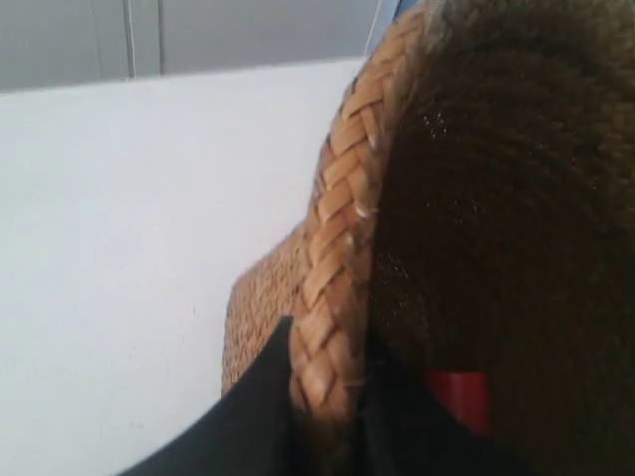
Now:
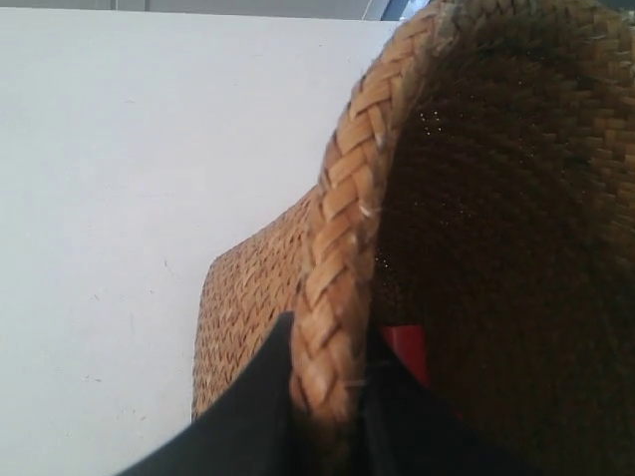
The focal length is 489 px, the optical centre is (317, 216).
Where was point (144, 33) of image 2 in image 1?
[157, 98]
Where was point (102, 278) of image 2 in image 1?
[136, 325]
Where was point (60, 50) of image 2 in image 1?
[84, 122]
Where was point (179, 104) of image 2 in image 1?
[194, 158]
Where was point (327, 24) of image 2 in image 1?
[325, 68]
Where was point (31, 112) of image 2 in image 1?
[63, 180]
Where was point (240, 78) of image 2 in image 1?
[248, 127]
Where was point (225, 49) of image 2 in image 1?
[232, 103]
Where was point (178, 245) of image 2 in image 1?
[203, 288]
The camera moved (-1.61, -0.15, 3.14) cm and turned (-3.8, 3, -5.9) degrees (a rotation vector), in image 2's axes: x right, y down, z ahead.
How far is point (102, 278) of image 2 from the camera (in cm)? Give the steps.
Same point in image 1: (136, 325)
Lens distortion: small
Without the rotation = (136, 325) rotated by (3.8, -3, 5.9) degrees = (100, 273)
Parallax in y = 273 - 278 = -5 px, too small to triangulate
Estimated depth ≈ 38.6 cm
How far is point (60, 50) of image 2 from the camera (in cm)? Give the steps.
Same point in image 1: (84, 122)
Lens distortion: small
Without the rotation = (84, 122) rotated by (3.8, -3, 5.9) degrees = (61, 59)
Parallax in y = 59 - 50 = 9 px, too small to triangulate
Estimated depth ≈ 52.9 cm
